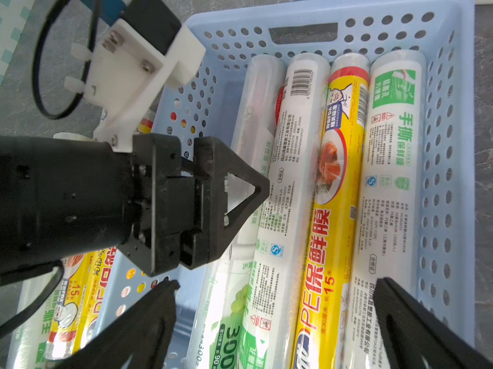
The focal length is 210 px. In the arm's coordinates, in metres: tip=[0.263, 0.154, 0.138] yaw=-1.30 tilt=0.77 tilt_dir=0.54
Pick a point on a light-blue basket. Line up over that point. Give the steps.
Light-blue basket: at (369, 27)
Going straight down, the gripper lands at: (302, 270)
Gap right in the picture ~ 0.072 m
Gap up in the picture ~ 0.197 m
Picture right, in the arm's axes = (cos(yaw), sin(yaw)) = (cos(-1.30), sin(-1.30)) = (0.267, -0.964)
Picture up, in the arm's axes = (-sin(yaw), cos(yaw)) = (0.964, 0.267)
Move = gap right * picture right + gap up * picture up = 0.072 * (0.267, -0.964) + 0.197 * (0.964, 0.267) = (0.209, -0.017) m
Target = tip + move = (0.263, 0.154) + (0.209, -0.017) = (0.472, 0.137) m
Length of the move = sqrt(0.209**2 + (-0.017)**2) = 0.210 m
Lined up before the move (within 0.02 m)? 0.210 >= 0.02, so no
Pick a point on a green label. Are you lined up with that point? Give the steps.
Green label: at (396, 82)
Going straight down, the gripper lands at: (302, 270)
Gap right in the picture ~ 0.091 m
Gap up in the picture ~ 0.150 m
Picture right, in the arm's axes = (cos(yaw), sin(yaw)) = (cos(-1.30), sin(-1.30)) = (0.267, -0.964)
Picture up, in the arm's axes = (-sin(yaw), cos(yaw)) = (0.964, 0.267)
Move = gap right * picture right + gap up * picture up = 0.091 * (0.267, -0.964) + 0.150 * (0.964, 0.267) = (0.169, -0.048) m
Target = tip + move = (0.263, 0.154) + (0.169, -0.048) = (0.432, 0.106) m
Length of the move = sqrt(0.169**2 + (-0.048)**2) = 0.176 m
Lined up (within 0.02 m)? 0.176 >= 0.02, so no
